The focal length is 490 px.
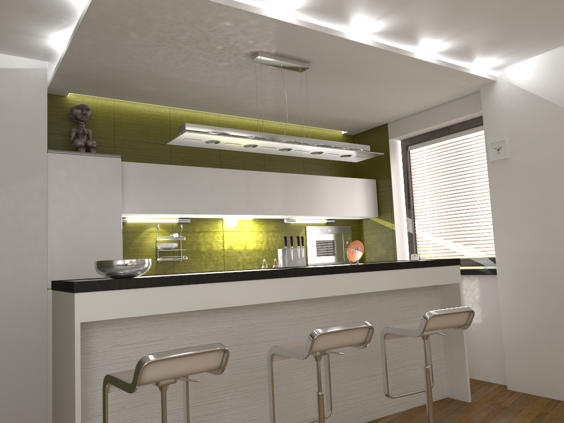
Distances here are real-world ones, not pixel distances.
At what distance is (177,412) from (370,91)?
309 centimetres

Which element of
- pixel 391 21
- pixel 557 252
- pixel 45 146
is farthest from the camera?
pixel 557 252

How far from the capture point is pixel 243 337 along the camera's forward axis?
304 cm

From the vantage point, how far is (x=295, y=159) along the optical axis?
214 inches

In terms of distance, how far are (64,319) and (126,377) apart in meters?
0.75

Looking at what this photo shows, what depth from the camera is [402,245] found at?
544 centimetres

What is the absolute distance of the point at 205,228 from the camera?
4.74 meters

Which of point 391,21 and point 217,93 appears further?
point 217,93

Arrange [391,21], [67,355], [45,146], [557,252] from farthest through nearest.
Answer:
[557,252], [45,146], [391,21], [67,355]

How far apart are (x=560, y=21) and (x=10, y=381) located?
452 centimetres

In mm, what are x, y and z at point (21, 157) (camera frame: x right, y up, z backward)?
(-1864, 384, -3492)

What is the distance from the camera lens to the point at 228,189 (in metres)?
4.55

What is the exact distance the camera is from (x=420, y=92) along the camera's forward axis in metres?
4.50

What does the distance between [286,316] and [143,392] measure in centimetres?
101

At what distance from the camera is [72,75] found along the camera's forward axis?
372 cm

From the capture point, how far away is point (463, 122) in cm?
488

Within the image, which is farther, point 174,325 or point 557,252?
point 557,252

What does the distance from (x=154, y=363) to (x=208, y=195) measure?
2.65m

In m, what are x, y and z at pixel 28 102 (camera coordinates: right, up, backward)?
(-1.85, 0.79, -3.56)

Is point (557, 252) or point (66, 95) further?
point (66, 95)

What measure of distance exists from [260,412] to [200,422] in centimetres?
41

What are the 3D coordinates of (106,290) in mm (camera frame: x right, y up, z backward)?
(-871, -391, -2418)

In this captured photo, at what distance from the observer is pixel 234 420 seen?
116 inches
